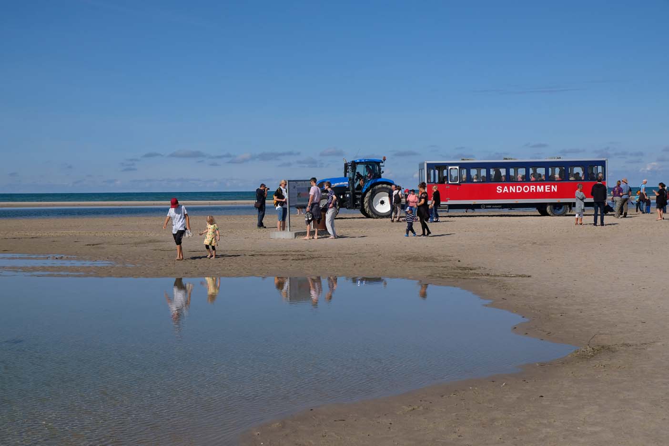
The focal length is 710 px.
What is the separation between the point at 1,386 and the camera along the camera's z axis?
6438 mm

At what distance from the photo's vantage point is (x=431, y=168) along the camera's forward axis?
124 ft

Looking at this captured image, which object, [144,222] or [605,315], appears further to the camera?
[144,222]

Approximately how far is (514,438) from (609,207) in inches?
1344

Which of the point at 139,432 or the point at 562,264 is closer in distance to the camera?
the point at 139,432

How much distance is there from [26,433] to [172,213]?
482 inches

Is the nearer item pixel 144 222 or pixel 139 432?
pixel 139 432

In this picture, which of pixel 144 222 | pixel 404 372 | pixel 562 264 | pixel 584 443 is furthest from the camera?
pixel 144 222

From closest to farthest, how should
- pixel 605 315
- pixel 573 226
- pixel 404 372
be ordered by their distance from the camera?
pixel 404 372
pixel 605 315
pixel 573 226

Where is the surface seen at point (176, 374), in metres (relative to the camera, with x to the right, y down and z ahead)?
(-1.51, 1.45, 6.77)

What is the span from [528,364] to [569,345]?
3.49ft

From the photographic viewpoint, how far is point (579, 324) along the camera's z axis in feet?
29.4

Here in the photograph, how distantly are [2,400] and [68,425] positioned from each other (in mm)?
1035

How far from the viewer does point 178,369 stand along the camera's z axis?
6.99 metres

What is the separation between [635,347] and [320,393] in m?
3.64

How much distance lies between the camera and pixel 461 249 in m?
19.0

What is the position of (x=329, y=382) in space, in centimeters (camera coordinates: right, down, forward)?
(-4, 147, 651)

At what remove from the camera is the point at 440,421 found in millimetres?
5391

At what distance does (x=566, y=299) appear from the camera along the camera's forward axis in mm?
10867

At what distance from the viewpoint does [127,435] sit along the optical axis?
5137 millimetres

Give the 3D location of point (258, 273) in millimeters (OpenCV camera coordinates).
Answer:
(-1572, 1046, 14742)

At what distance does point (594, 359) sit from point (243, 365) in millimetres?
3561

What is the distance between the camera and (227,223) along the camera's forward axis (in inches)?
1428
